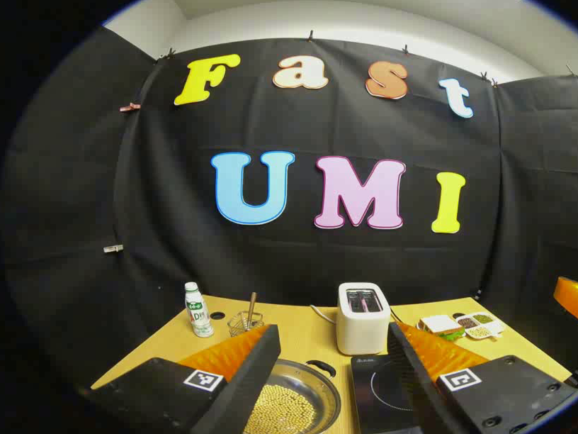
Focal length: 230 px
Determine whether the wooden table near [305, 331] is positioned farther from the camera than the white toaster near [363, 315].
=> Yes.
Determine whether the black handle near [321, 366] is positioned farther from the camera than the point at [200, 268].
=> No.
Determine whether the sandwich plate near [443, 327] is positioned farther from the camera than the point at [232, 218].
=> No.
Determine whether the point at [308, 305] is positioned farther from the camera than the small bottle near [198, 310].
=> Yes.
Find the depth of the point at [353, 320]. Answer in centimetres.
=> Approx. 46.4 cm.
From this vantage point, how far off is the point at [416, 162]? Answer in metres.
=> Approx. 0.806 m.
